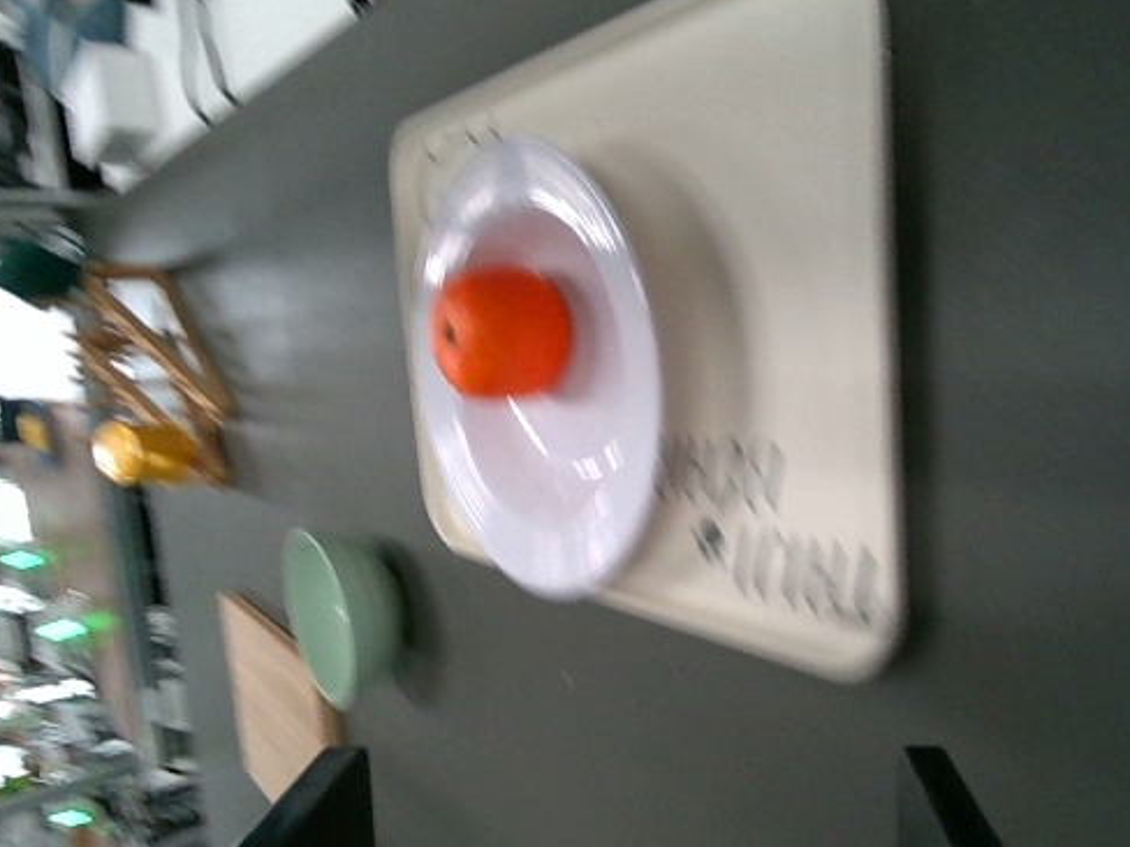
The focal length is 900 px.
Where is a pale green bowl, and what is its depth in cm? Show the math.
Pixel: (341, 595)
Opposite edges: (333, 535), (356, 695)
Apparent size = sqrt((356 - 333)^2 + (695 - 535)^2) = 162 px
Real size ≈ 12.1 cm
Depth = focal length * real size / apparent size = 900 * 12.1 / 162 = 67.2 cm
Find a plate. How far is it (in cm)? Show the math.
Pixel: (547, 475)
Opposite edges: (484, 150), (593, 588)
Apparent size = sqrt((593 - 484)^2 + (588 - 150)^2) = 451 px
Real size ≈ 23.0 cm
Depth = focal length * real size / apparent size = 900 * 23.0 / 451 = 45.9 cm
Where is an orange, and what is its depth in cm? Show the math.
Pixel: (501, 320)
Opposite edges: (431, 332), (570, 332)
Apparent size = 570 - 431 = 139 px
Real size ≈ 6.8 cm
Depth = focal length * real size / apparent size = 900 * 6.8 / 139 = 44.0 cm
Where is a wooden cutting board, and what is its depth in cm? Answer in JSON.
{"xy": [285, 723], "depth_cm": 95.5}
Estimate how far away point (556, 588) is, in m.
0.447
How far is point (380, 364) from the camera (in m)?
0.653
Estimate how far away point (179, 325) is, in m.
1.044
